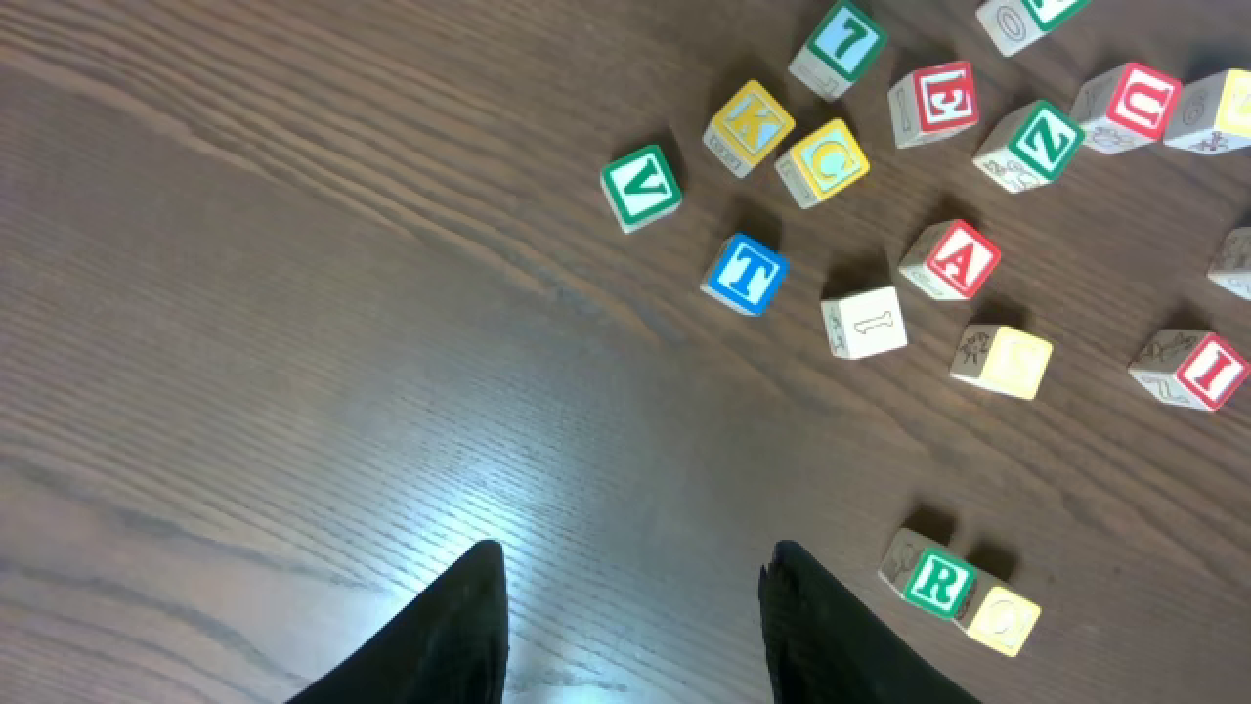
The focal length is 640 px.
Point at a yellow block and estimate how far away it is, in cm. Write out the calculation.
Location: (753, 124)
Edges: (730, 100), (776, 145)
Span in pixels = √((776 - 730)² + (145 - 100)²) = 64 px
Physical span ≈ 3.0 cm
Distance = focal length · physical span / span in pixels = 640 · 3.0 / 64 = 30.0 cm
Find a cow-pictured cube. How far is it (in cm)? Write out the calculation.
Location: (931, 98)
Edges: (926, 70), (941, 139)
Span in pixels = √((941 - 926)² + (139 - 70)²) = 71 px
Physical span ≈ 3.3 cm
Distance = focal length · physical span / span in pixels = 640 · 3.3 / 71 = 29.7 cm
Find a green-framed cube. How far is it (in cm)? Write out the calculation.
Location: (636, 178)
Edges: (625, 157), (656, 219)
Span in pixels = √((656 - 625)² + (219 - 157)²) = 69 px
Physical span ≈ 3.2 cm
Distance = focal length · physical span / span in pixels = 640 · 3.2 / 69 = 29.7 cm
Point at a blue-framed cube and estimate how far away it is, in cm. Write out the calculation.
Location: (749, 270)
Edges: (728, 306), (763, 245)
Span in pixels = √((763 - 728)² + (306 - 245)²) = 70 px
Physical span ≈ 3.3 cm
Distance = focal length · physical span / span in pixels = 640 · 3.3 / 70 = 30.2 cm
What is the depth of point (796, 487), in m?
0.343
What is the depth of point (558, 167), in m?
0.327
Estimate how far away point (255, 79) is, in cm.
31.9
